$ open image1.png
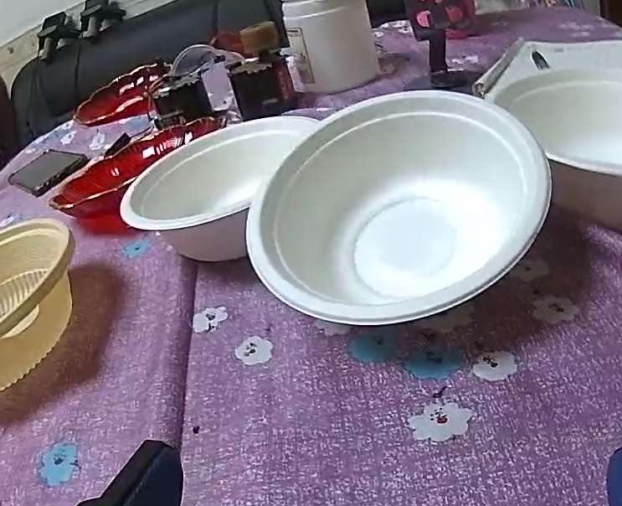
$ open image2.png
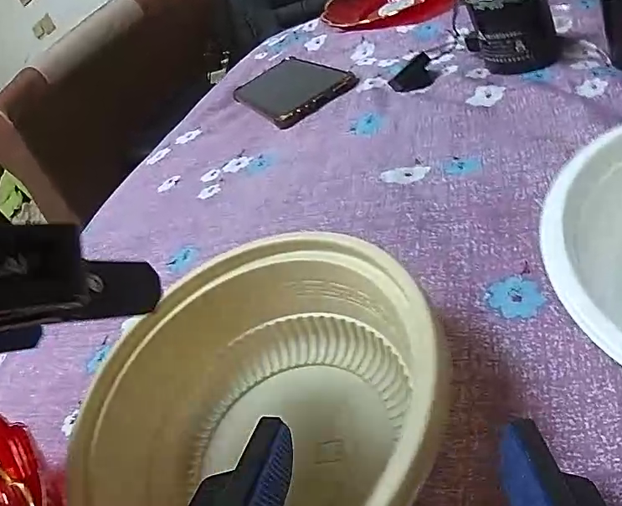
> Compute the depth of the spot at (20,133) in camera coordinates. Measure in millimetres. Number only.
1135
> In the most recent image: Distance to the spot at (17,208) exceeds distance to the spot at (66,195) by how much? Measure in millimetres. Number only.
1143
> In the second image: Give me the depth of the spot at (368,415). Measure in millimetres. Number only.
181
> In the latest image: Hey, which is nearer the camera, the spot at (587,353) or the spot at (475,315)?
spot at (587,353)
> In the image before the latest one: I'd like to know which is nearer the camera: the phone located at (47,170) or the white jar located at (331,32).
white jar
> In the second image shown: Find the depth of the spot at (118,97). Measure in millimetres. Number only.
1391
